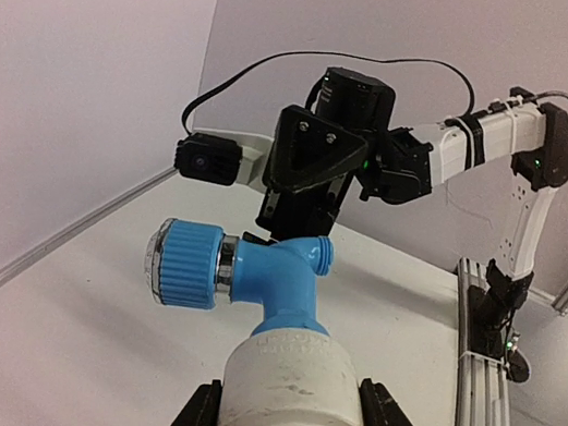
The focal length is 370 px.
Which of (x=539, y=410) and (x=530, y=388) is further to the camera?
(x=530, y=388)

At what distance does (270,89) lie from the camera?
81.3cm

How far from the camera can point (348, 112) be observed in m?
0.321

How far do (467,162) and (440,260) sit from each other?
50.2cm

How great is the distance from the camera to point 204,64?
2.772 ft

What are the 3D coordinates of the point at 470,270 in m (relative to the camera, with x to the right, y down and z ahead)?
(0.431, 0.135, 0.780)

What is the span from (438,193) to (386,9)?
16.12 inches

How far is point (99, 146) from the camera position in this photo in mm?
646

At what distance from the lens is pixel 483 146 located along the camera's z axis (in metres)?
0.381

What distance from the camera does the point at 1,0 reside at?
32.9 cm

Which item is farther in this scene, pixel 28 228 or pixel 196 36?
pixel 196 36

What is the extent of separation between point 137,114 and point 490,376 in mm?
838

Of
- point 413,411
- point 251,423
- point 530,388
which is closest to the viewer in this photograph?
point 251,423

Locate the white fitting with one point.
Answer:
(288,386)

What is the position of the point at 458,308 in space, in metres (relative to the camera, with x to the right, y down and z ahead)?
(0.359, 0.199, 0.692)

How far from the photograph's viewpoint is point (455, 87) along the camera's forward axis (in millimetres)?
664

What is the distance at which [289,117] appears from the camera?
0.253 meters

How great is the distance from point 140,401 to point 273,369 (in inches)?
15.99
